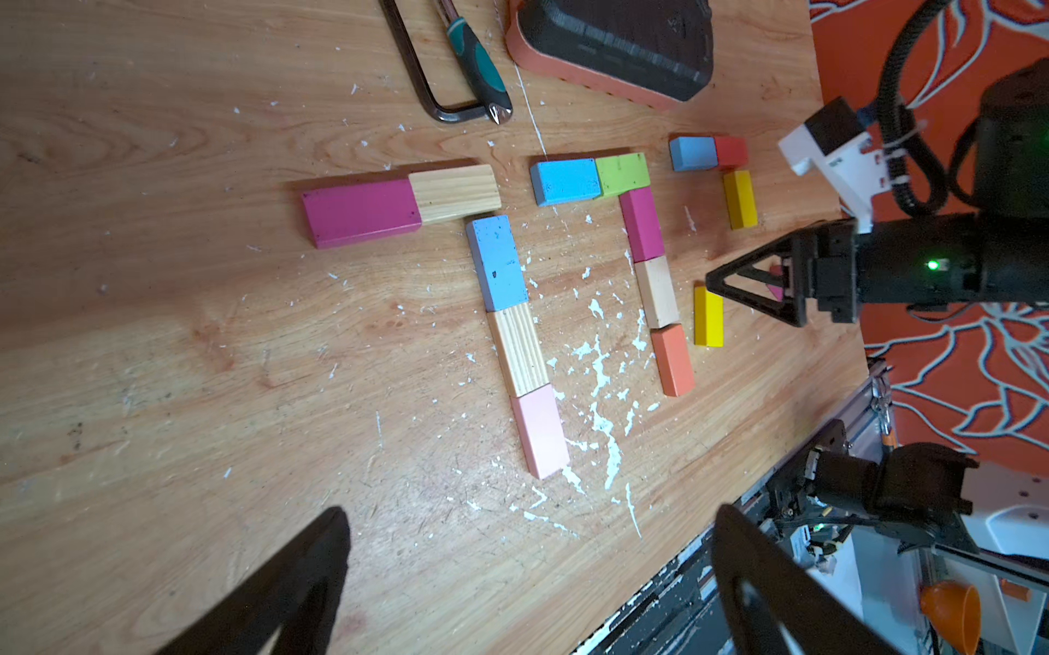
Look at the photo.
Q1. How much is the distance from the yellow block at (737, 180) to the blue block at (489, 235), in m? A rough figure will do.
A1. 0.32 metres

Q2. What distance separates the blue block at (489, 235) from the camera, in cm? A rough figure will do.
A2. 25 centimetres

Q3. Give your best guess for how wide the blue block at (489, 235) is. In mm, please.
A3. 32 millimetres

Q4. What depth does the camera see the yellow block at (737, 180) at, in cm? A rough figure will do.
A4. 41 centimetres

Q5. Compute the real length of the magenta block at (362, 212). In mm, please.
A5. 60 millimetres

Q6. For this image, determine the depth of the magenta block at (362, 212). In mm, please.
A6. 214 millimetres

